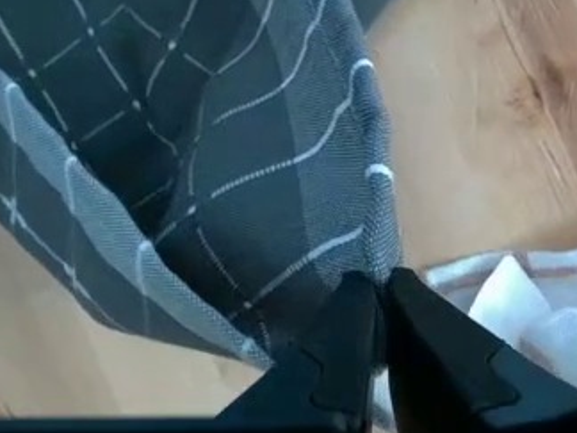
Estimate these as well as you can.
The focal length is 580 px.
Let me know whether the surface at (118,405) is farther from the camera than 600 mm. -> no
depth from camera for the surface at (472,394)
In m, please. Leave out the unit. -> 0.061
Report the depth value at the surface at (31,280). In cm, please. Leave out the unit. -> 24.6
